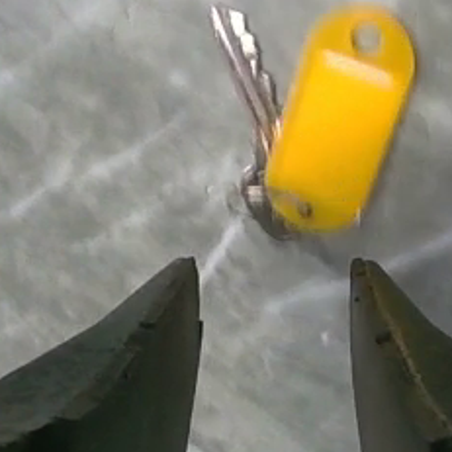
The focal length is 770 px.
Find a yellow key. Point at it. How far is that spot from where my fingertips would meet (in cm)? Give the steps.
Where the fingertips would meet: pixel (270, 277), depth: about 14.9 cm
Yellow key: pixel (355, 77), depth: about 14.9 cm
Ahead = object depth - fingertip depth = 14.9 - 14.9 = 0.0 cm
Right of the fingertips: about 1.6 cm
Down from the fingertips: about -3.9 cm
Distance = sqrt(ahead^2 + right^2 + down^2) = sqrt(0.0^2 + 1.6^2 + (-3.9)^2) = 4.2 cm
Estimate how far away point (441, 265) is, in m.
0.17
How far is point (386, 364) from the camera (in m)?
0.09
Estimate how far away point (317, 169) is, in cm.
15.8
